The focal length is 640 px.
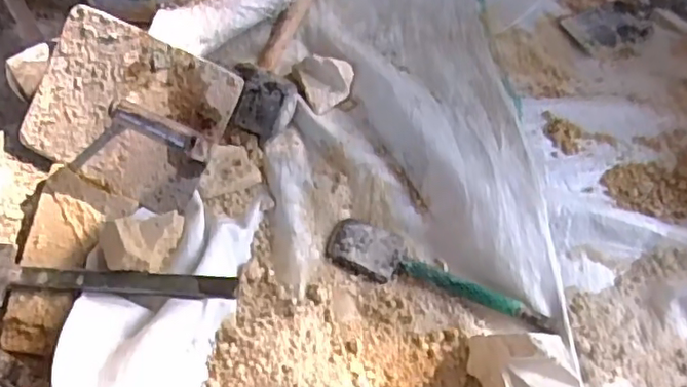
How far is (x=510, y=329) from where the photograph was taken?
2.199 ft

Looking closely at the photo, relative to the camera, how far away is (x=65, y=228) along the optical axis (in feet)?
2.052

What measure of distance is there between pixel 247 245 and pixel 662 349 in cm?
43.2

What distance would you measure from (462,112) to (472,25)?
5.77 inches

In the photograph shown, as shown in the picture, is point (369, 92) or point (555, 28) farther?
point (555, 28)

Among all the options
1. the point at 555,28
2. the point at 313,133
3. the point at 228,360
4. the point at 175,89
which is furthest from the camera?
the point at 555,28

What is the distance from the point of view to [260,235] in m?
0.688

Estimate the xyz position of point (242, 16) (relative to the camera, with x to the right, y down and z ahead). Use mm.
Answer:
(-116, -203, 738)

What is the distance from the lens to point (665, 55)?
0.854m

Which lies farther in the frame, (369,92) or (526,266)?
(369,92)

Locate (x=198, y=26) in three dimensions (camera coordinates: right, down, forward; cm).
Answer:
(-16.2, -18.7, 71.0)

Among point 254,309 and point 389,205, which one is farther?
point 389,205

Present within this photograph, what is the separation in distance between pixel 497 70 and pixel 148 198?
440 mm

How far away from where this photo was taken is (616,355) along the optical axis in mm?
670

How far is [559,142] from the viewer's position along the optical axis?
783 mm

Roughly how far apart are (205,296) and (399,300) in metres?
0.205

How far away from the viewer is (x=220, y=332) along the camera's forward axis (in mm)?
611

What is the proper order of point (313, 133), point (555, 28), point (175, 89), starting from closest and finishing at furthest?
1. point (175, 89)
2. point (313, 133)
3. point (555, 28)

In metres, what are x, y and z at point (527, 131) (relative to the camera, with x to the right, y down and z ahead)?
(0.209, -0.071, 0.768)

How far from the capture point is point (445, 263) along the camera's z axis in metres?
0.702

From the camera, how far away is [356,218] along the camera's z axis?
0.720 metres

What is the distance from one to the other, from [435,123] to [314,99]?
5.53 inches

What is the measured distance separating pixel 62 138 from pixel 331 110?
30.6cm
